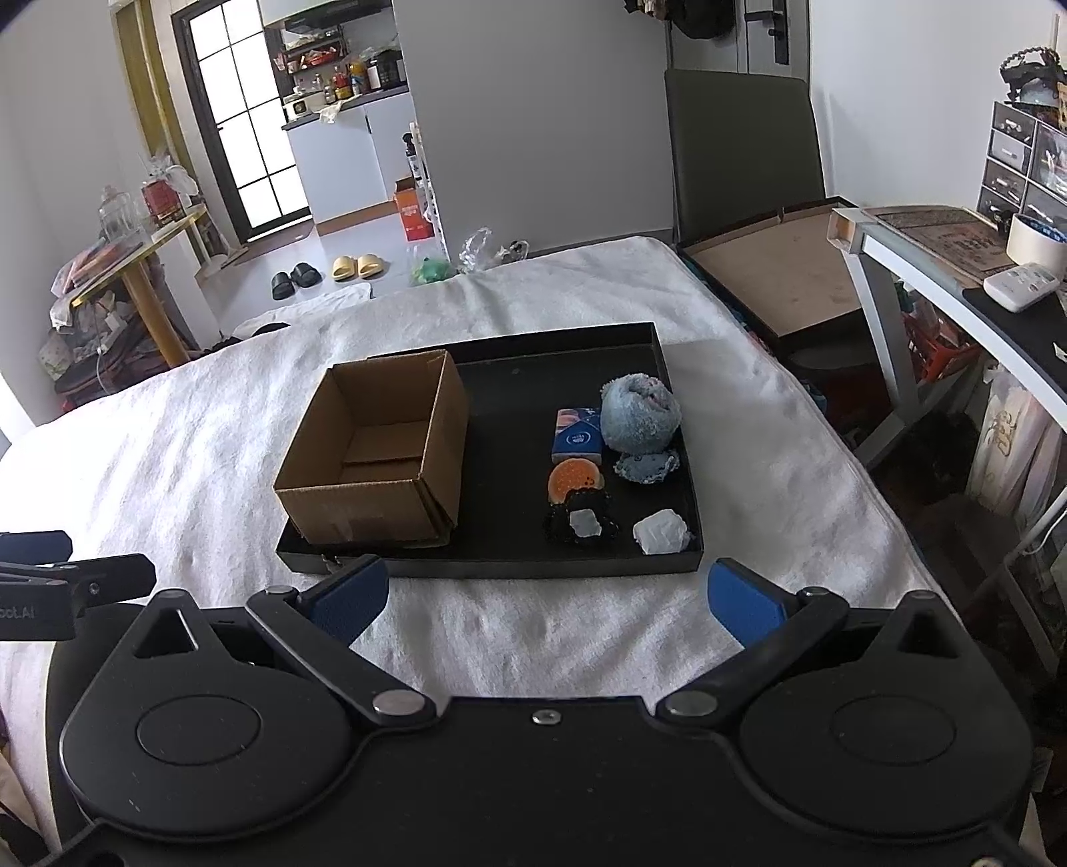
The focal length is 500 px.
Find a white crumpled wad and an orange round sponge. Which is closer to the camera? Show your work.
White crumpled wad: pixel (659, 533), depth ≈ 39.7 cm
Orange round sponge: pixel (575, 481), depth ≈ 44.6 cm
Comparison: 39.7 < 44.6
Closer to the camera: white crumpled wad
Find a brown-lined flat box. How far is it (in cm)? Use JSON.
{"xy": [787, 281], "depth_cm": 69.9}
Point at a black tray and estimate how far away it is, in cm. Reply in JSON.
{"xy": [481, 567], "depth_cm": 40.3}
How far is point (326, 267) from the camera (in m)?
2.098
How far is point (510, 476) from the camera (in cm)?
49.8
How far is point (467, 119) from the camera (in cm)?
133.6
